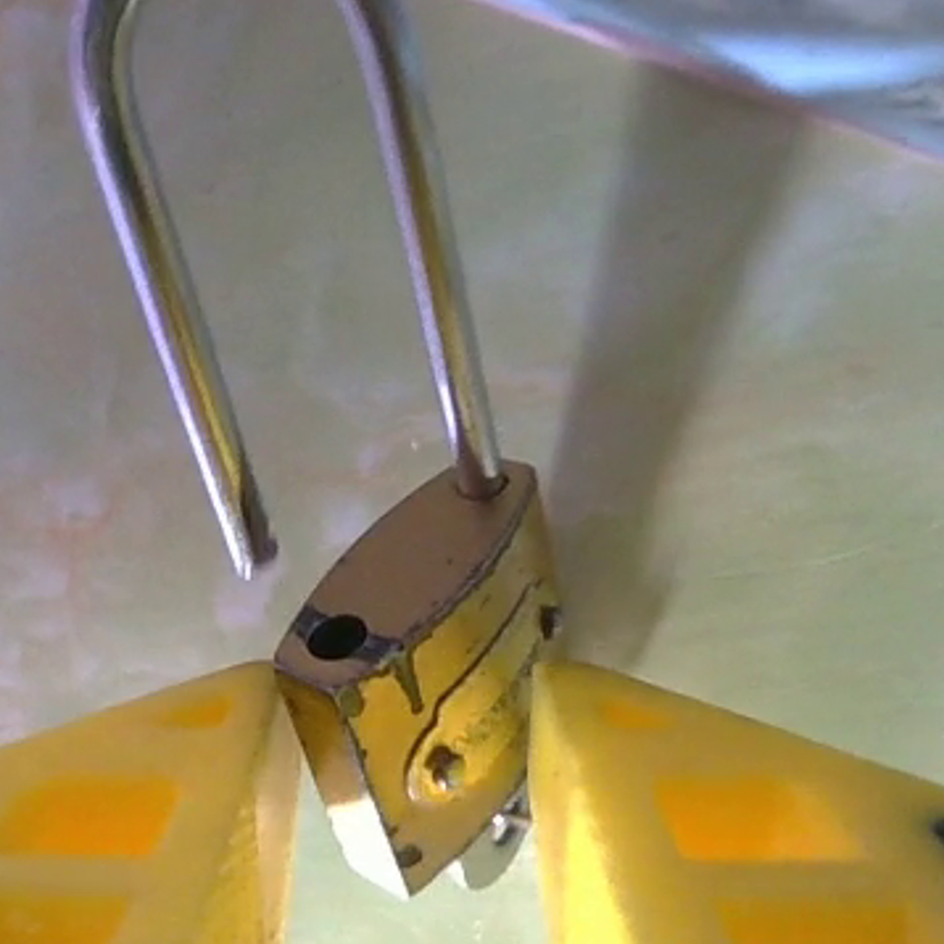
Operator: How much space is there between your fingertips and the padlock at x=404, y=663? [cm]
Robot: 1.4
